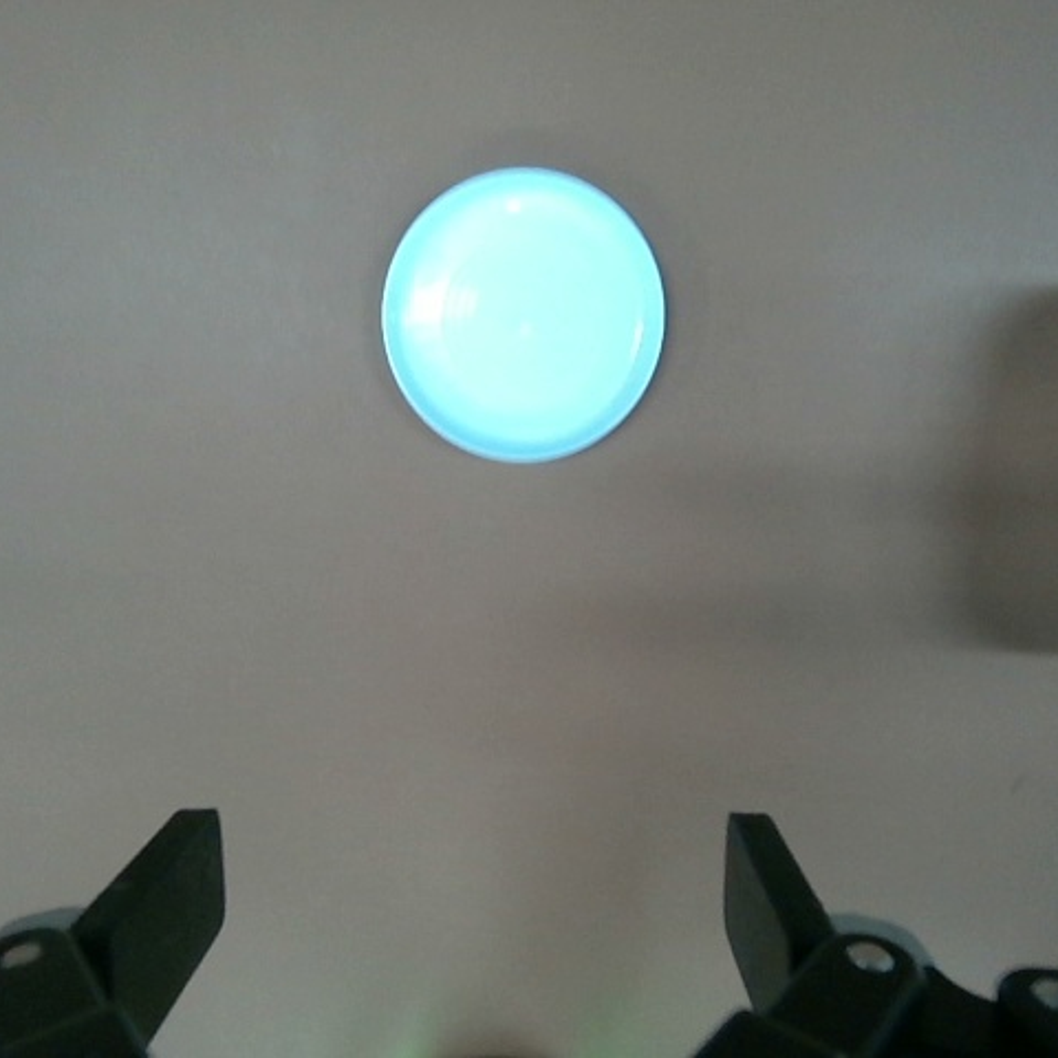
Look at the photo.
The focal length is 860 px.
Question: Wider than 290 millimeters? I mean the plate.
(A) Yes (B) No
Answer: B

